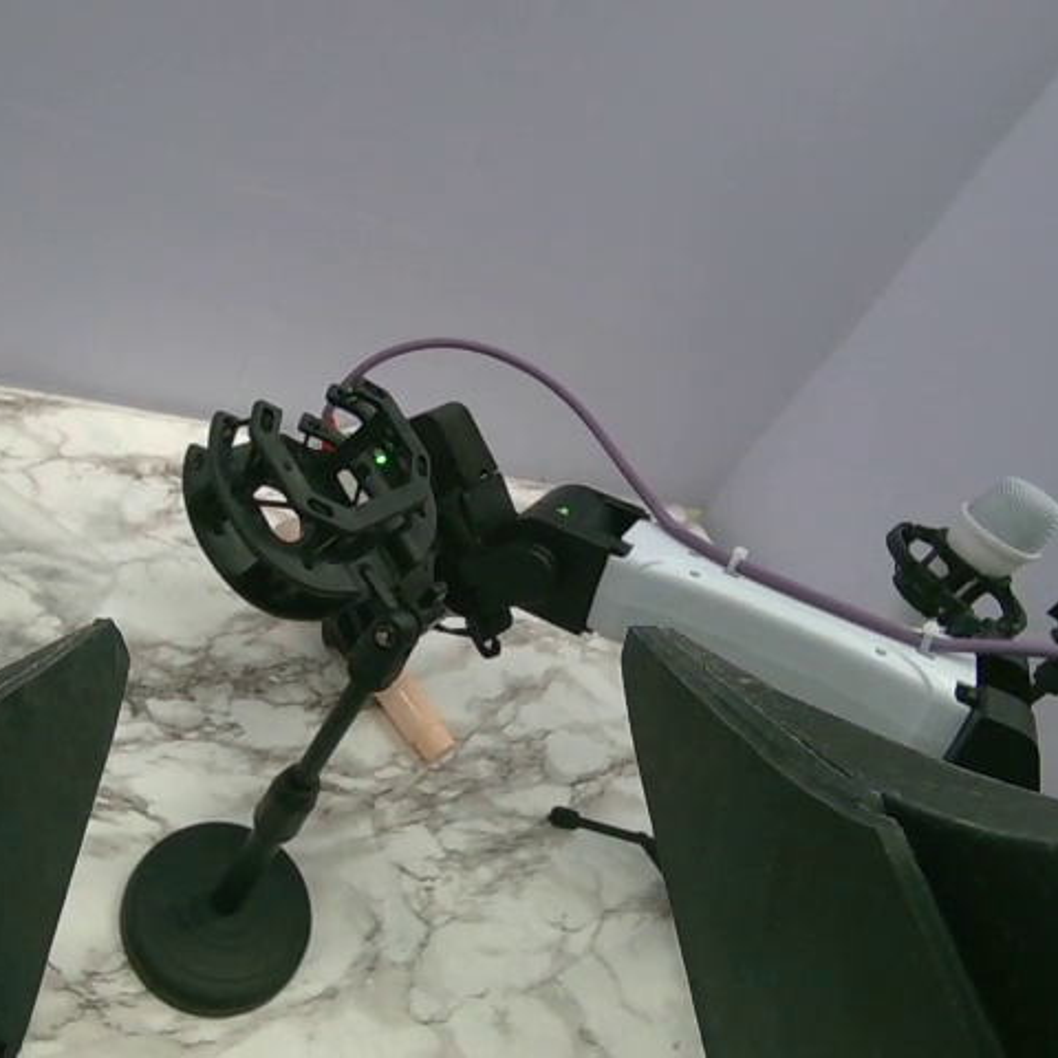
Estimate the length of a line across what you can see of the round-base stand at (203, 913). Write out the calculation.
True size ≈ 10.7 cm
Opposite edges: (135, 869), (294, 972)
Size in pixels = √((294 - 135)² + (972 - 869)²) = 189 px
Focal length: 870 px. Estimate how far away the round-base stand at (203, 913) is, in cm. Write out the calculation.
Depth = focal length × true size / size in pixels = 870 × 10.7 / 189 = 49.3 cm
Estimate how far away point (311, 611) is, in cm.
32.9
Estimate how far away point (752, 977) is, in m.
0.095
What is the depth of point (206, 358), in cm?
80.5
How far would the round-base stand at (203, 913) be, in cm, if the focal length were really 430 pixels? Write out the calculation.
Depth = focal length × true size / size in pixels = 430 × 10.7 / 189 = 24.3 cm
